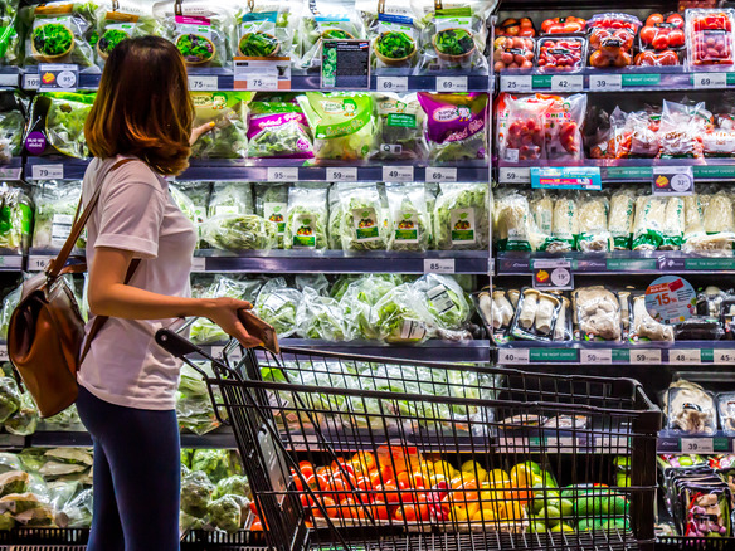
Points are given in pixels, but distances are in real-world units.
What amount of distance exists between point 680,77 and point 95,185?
2.31 metres

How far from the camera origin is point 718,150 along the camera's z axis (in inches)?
128

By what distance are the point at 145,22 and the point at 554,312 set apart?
198cm

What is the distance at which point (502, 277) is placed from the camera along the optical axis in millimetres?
3687

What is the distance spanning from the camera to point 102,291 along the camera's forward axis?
1.49 metres

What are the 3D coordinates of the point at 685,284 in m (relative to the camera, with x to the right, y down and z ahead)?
(1.26, 0.04, 3.29)

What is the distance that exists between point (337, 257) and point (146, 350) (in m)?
1.47

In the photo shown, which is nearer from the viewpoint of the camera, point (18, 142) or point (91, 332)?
point (91, 332)

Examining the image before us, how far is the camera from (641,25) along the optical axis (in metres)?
3.36

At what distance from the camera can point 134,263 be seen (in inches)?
62.9

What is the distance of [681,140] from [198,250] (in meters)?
1.91

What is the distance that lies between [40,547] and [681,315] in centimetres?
256

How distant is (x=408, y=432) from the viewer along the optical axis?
9.69ft

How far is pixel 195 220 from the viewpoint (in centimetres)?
322

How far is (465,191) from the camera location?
10.4 ft

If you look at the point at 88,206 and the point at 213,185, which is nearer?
the point at 88,206

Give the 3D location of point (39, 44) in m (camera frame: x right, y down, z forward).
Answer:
(-1.24, -0.87, 3.02)

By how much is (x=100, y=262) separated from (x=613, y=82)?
2.23 metres

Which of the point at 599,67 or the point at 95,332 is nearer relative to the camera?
the point at 95,332

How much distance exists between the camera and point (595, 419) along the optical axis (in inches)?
117

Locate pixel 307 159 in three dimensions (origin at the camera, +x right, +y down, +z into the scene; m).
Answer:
(-0.23, -0.44, 3.07)
